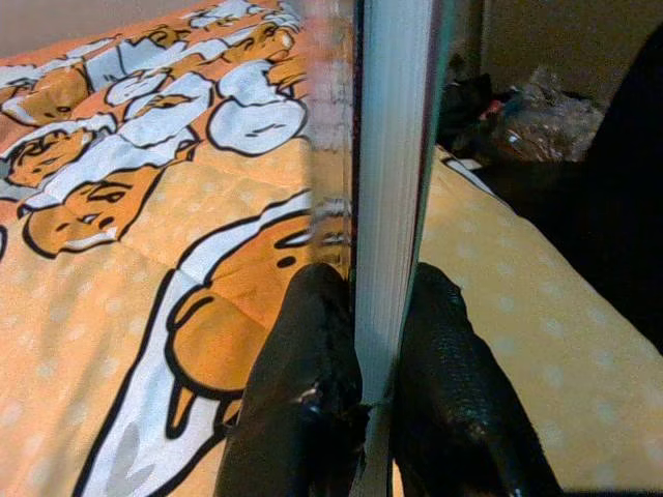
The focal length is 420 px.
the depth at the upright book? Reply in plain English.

The camera's distance to the upright book comes out to 6.2 cm.

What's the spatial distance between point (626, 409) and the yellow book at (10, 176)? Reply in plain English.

I can't find the yellow book in this picture.

